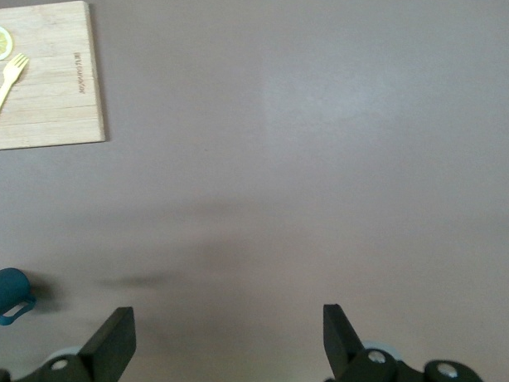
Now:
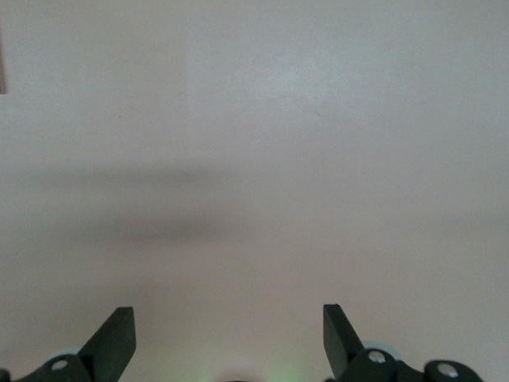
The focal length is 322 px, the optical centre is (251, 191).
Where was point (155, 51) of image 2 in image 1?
[234, 88]
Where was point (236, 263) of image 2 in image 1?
[322, 280]
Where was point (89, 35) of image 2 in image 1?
[177, 82]
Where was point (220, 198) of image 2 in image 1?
[302, 218]
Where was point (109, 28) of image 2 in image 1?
[193, 74]
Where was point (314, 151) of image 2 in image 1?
[391, 164]
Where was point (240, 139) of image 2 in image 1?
[318, 160]
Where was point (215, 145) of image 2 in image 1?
[294, 168]
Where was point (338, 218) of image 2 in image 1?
[422, 229]
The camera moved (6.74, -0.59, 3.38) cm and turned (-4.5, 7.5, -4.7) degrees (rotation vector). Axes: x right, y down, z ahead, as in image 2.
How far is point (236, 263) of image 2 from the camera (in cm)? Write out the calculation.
Same point in image 1: (322, 280)
Lens distortion: small
Corrected for the turn = (322, 280) rotated by (4.5, -7.5, 4.7) degrees = (272, 256)
Shift in x = 272 - 236 = 36 px
Pixels from centre = 272 - 251 = 21 px
Depth = (focal length * move right - pixels from centre * move ahead) / shift = (322 * 6.74 - 21 * 3.38) / 36 = (2170.28 - 70.98) / 36 = 2099.3 / 36 = 58.3 cm
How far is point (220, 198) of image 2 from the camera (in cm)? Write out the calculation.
Same point in image 1: (302, 218)
Lens distortion: small
Corrected for the turn = (302, 218) rotated by (4.5, -7.5, 4.7) degrees = (258, 195)
Shift in x = 258 - 220 = 38 px
Pixels from centre = 258 - 251 = 7 px
Depth = (focal length * move right - pixels from centre * move ahead) / shift = (322 * 6.74 - 7 * 3.38) / 38 = (2170.28 - 23.66) / 38 = 2146.62 / 38 = 56.5 cm
